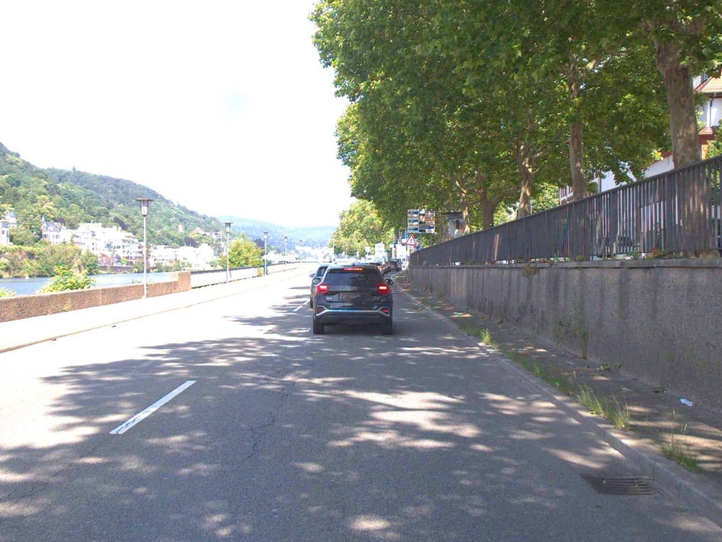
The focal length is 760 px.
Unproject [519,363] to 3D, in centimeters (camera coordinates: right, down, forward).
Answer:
(234, 131, 1122)

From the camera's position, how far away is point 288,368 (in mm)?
11412

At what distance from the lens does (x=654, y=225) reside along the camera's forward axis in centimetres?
950

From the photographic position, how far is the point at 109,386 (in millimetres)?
9793

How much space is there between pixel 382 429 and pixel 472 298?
1733cm

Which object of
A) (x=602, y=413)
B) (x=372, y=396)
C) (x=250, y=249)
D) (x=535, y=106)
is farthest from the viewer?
(x=250, y=249)

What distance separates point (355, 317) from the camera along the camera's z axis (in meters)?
16.2

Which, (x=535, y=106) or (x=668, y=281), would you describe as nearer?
(x=668, y=281)

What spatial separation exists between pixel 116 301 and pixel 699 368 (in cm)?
2584

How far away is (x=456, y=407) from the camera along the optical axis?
8.36 metres

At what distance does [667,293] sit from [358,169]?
149 feet

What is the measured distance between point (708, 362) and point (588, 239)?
16.2 feet

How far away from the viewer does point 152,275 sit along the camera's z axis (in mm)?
38780

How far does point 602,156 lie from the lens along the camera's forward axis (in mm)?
38308

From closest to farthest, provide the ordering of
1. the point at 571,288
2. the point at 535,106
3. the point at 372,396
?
the point at 372,396 < the point at 571,288 < the point at 535,106

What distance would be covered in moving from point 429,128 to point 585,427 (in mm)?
22468

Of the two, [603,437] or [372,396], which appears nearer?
[603,437]

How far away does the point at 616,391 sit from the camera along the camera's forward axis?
8673 millimetres

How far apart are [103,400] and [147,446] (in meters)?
2.45

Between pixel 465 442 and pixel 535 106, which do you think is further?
pixel 535 106

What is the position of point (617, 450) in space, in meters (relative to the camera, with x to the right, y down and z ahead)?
(2.18, 1.45, 6.42)

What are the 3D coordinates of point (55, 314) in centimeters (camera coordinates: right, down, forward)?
(-957, 129, 2399)

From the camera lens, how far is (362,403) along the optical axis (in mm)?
8486
